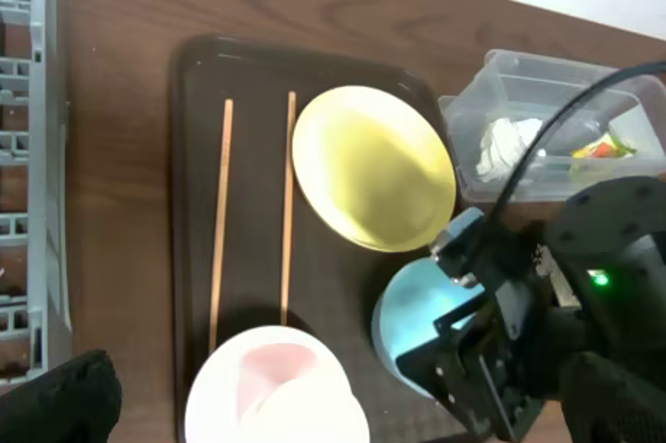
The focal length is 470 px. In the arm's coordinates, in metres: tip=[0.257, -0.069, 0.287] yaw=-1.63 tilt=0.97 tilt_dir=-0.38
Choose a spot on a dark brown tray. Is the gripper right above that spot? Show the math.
Dark brown tray: pixel (223, 67)
Going straight down, the gripper lands at: (169, 416)
Gap right in the image ≈ 0.002 m
Gap up in the image ≈ 0.315 m
Image right, in the arm's axes = (cos(yaw), sin(yaw)) = (cos(-1.63), sin(-1.63)) = (-0.059, -0.998)
Image up, in the arm's axes = (-sin(yaw), cos(yaw)) = (0.998, -0.059)
Move = gap right × image right + gap up × image up = 0.002 × (-0.059, -0.998) + 0.315 × (0.998, -0.059) = (0.314, -0.021) m
Target = tip + move = (0.257, -0.069) + (0.314, -0.021) = (0.571, -0.090) m
Distance to move = √(0.314² + (-0.021)²) = 0.315 m
Lined up (within 0.02 m)? 0.315 ≥ 0.02, so no
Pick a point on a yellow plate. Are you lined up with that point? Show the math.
Yellow plate: pixel (371, 159)
Going straight down, the gripper lands at: (169, 416)
Gap right in the image ≈ 0.164 m
Gap up in the image ≈ 0.249 m
Image right, in the arm's axes = (cos(yaw), sin(yaw)) = (cos(-1.63), sin(-1.63)) = (-0.059, -0.998)
Image up, in the arm's axes = (-sin(yaw), cos(yaw)) = (0.998, -0.059)
Move = gap right × image right + gap up × image up = 0.164 × (-0.059, -0.998) + 0.249 × (0.998, -0.059) = (0.239, -0.178) m
Target = tip + move = (0.257, -0.069) + (0.239, -0.178) = (0.496, -0.247) m
Distance to move = √(0.239² + (-0.178)²) = 0.298 m
Lined up (within 0.02 m)? 0.298 ≥ 0.02, so no
